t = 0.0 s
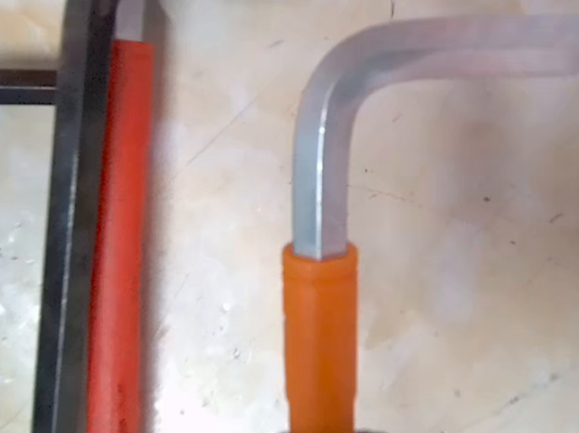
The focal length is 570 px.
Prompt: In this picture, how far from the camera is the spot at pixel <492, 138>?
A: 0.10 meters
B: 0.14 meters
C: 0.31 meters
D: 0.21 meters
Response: B

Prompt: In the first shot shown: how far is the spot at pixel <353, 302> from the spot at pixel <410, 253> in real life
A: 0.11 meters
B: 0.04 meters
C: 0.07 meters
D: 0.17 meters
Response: C

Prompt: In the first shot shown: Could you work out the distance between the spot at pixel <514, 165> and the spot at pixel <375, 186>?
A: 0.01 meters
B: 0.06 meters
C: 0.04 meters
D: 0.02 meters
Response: C

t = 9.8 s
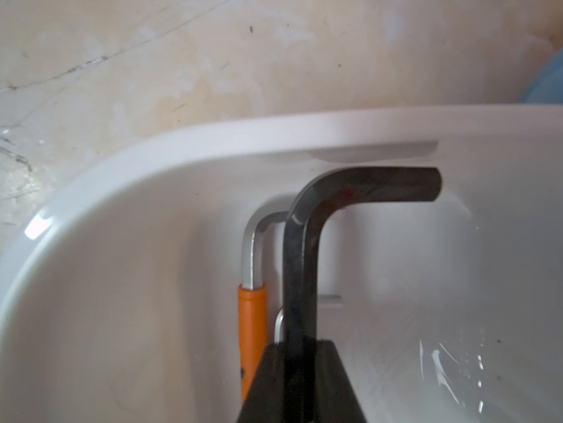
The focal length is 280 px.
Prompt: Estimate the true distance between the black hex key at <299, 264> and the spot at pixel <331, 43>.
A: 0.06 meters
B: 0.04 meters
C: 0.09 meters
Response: C

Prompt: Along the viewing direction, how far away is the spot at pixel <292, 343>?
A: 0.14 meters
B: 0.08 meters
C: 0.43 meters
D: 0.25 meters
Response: B

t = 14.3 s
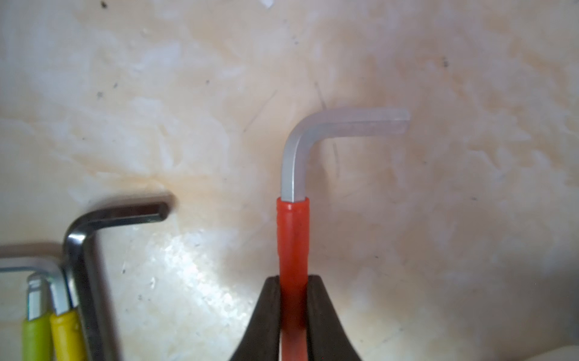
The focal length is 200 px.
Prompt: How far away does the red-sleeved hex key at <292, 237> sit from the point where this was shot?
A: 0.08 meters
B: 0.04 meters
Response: A

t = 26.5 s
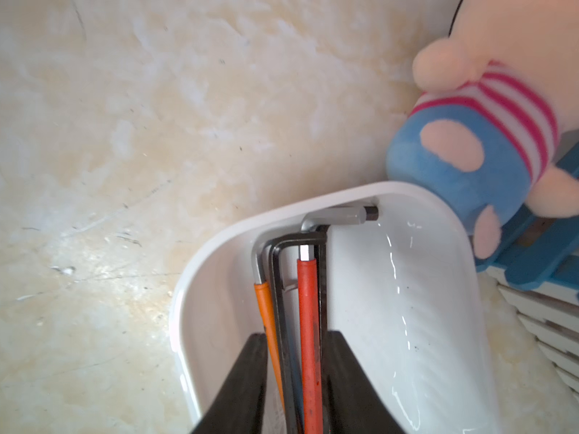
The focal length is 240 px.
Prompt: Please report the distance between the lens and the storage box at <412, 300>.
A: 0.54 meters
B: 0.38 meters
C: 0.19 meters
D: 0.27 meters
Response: C

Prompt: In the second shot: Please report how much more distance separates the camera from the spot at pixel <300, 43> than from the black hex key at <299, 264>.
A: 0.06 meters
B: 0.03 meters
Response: B

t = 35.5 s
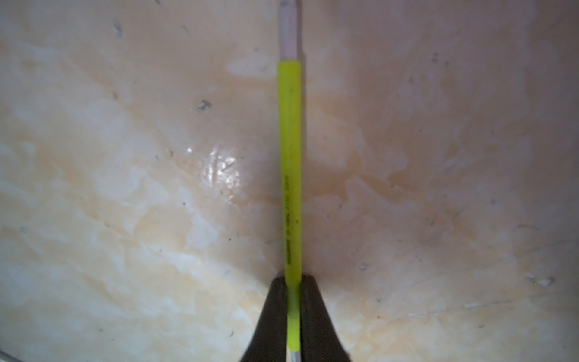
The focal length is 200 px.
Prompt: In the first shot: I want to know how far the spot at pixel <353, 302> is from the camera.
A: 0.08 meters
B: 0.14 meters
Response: A

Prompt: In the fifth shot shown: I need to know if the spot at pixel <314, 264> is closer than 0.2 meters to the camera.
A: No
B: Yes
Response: B

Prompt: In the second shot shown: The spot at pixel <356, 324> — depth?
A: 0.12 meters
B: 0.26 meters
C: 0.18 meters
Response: A

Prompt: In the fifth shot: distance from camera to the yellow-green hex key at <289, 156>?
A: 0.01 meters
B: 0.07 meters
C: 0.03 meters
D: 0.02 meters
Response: B

